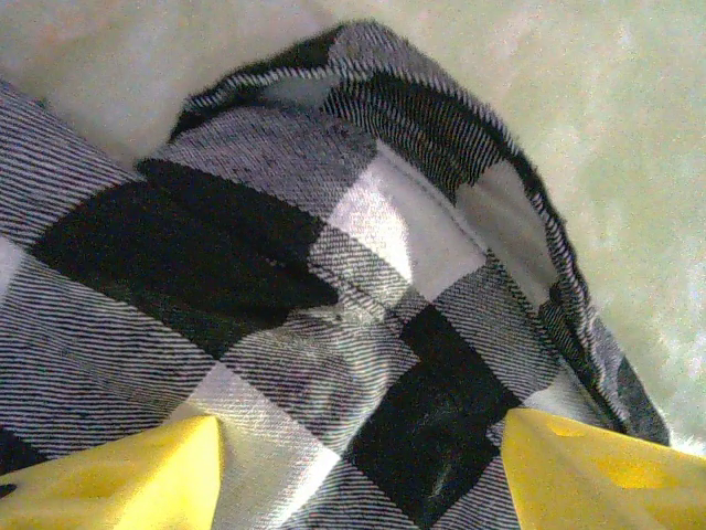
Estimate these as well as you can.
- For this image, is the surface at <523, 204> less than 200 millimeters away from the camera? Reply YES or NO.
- YES
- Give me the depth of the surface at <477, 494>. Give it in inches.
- Around 4.5 inches
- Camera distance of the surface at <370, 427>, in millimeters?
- Around 101 millimeters
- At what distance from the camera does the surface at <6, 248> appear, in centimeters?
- Around 7.4 centimeters
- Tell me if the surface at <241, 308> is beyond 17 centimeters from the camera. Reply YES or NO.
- NO
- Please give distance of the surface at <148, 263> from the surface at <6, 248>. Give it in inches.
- Around 0.9 inches
